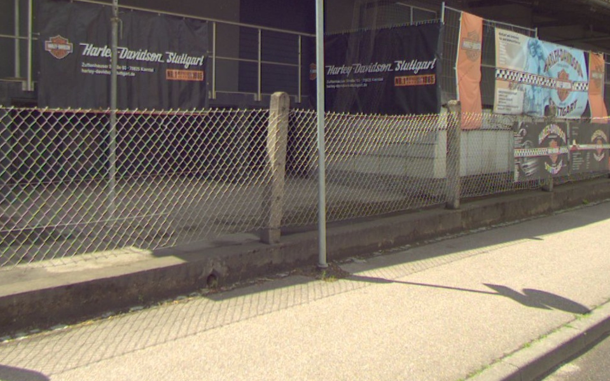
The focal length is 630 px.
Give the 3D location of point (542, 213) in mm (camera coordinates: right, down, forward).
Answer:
(3298, 275, 9506)

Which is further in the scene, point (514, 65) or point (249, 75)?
point (249, 75)

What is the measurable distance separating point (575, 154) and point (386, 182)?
298 centimetres

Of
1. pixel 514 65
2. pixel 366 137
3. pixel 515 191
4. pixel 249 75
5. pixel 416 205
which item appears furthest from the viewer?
pixel 249 75

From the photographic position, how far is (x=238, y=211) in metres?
7.52

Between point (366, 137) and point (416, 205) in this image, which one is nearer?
point (416, 205)

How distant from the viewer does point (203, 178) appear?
10.6m

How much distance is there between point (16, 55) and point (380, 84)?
18.8 feet

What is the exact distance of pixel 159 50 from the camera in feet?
28.3

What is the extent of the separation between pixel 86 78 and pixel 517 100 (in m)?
7.45

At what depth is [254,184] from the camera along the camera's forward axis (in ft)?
32.9

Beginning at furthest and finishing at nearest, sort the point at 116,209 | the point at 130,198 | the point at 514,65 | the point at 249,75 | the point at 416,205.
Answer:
the point at 249,75 > the point at 514,65 > the point at 416,205 > the point at 130,198 > the point at 116,209

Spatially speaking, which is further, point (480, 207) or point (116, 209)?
point (480, 207)

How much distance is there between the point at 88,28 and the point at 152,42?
3.43ft

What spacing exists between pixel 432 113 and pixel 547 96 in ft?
12.7

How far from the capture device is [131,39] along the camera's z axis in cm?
824

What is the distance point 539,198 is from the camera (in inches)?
380

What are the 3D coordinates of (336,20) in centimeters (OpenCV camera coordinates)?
(70, -369, 1421)

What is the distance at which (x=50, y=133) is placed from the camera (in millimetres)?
9360

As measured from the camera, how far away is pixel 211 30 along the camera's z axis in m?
11.5

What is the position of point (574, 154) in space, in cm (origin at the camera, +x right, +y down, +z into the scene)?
(424, -59, 1072)

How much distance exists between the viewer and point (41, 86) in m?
7.33

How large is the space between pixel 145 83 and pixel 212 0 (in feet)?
11.6
